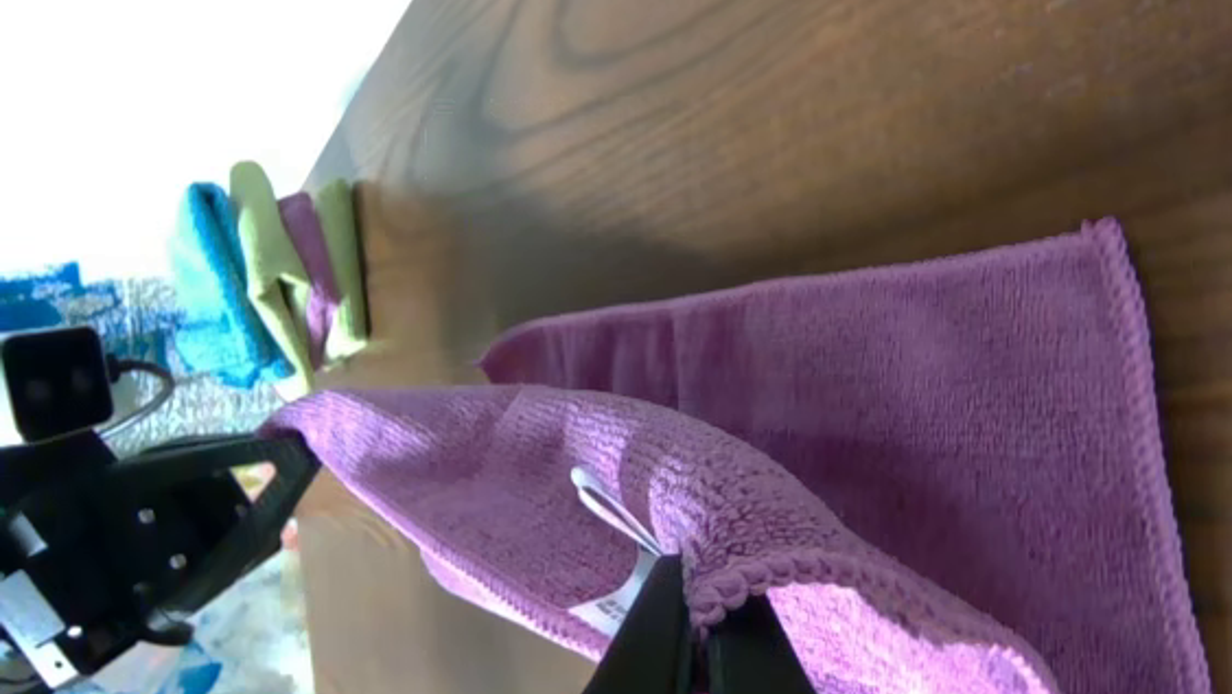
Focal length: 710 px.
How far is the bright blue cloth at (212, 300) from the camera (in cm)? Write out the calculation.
True span ≈ 14.8 cm
Endpoints: (180, 210), (243, 385)
Apparent span = √((243 − 180)² + (385 − 210)²) = 186 px
Depth = focal length × true span / apparent span = 710 × 14.8 / 186 = 56.5 cm
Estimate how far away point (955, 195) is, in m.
0.156
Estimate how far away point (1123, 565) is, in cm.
12.9
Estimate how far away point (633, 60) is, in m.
0.246
